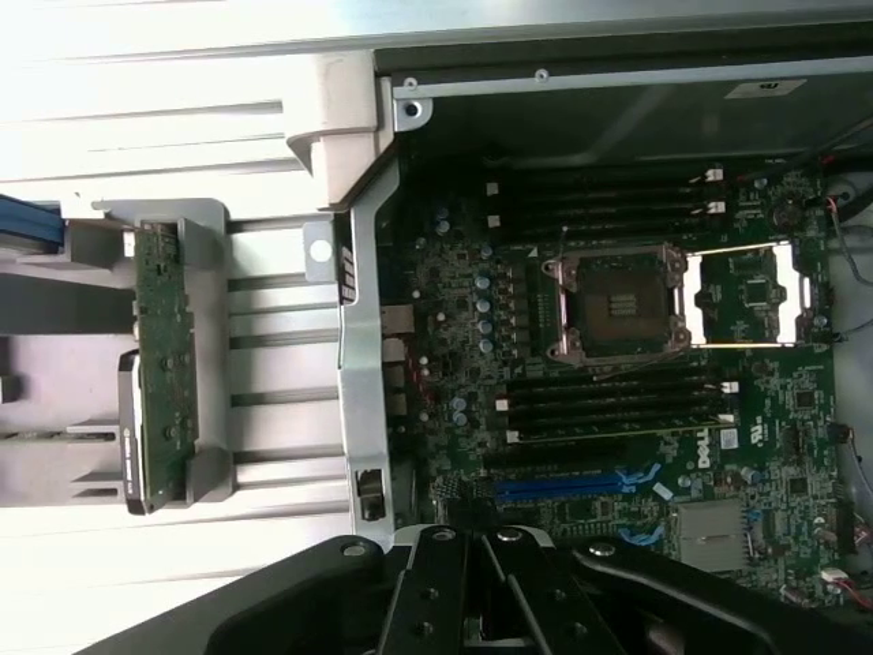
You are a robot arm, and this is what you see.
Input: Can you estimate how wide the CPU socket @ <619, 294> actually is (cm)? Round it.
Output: 8 cm
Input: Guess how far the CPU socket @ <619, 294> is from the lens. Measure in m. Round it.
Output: 0.35 m
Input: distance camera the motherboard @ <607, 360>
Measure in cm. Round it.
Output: 35 cm
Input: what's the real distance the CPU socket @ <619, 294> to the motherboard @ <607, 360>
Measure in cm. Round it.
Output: 4 cm
